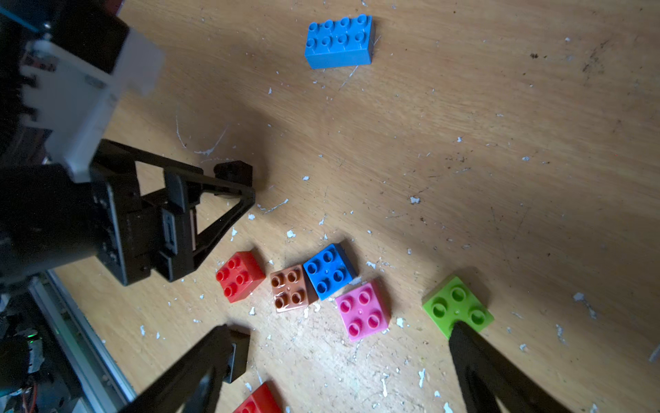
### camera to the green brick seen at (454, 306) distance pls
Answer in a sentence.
The photo places the green brick seen at (454, 306) at a depth of 15.4 centimeters.

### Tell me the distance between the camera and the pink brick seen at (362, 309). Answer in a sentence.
The distance from the camera to the pink brick seen at (362, 309) is 17.3 centimeters.

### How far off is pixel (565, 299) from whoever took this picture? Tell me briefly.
From the lens, pixel (565, 299) is about 15.2 centimeters away.

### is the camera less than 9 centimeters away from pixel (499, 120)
no

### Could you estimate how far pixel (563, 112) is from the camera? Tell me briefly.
Pixel (563, 112) appears at a camera distance of 16.7 centimeters.

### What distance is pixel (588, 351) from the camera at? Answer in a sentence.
The estimated depth of pixel (588, 351) from the camera is 14.4 centimeters.

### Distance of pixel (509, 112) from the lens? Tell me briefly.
The camera is separated from pixel (509, 112) by 17.8 centimeters.

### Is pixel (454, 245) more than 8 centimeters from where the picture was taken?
yes

